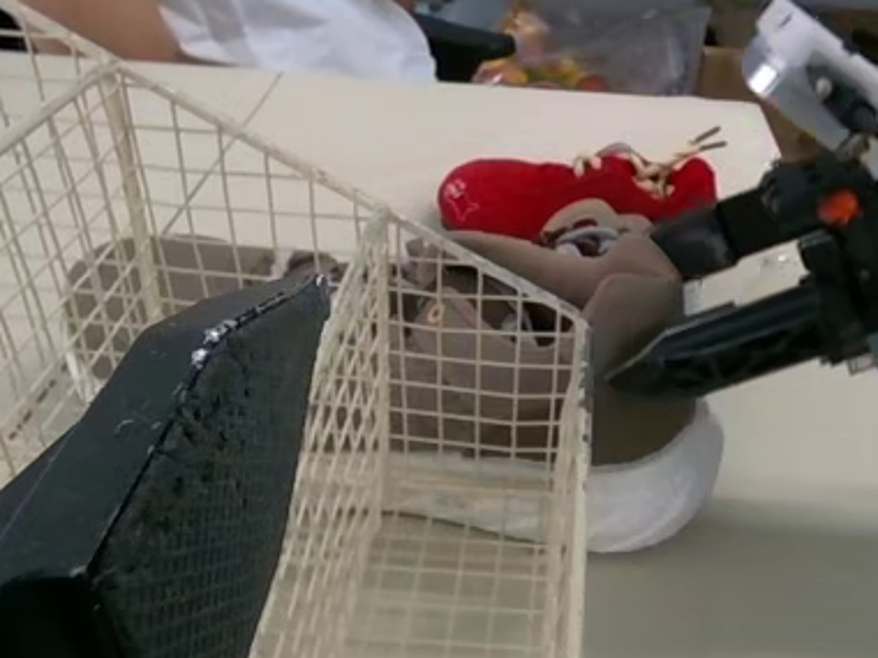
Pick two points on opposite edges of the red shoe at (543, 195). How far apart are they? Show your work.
Real span ≈ 15.4 cm
Opposite edges: (439, 209), (712, 174)
Span in the image = √((712 - 439)² + (209 - 174)²) = 275 px
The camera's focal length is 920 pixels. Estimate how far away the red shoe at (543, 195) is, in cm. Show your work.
Distance = focal length · real span / span in the image = 920 · 15.4 / 275 = 51.5 cm
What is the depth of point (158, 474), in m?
0.063
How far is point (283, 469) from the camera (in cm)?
8.8
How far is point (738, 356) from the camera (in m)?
0.303
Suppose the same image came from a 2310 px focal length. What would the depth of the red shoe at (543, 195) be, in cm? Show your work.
Distance = focal length · real span / span in the image = 2310 · 15.4 / 275 = 129.4 cm
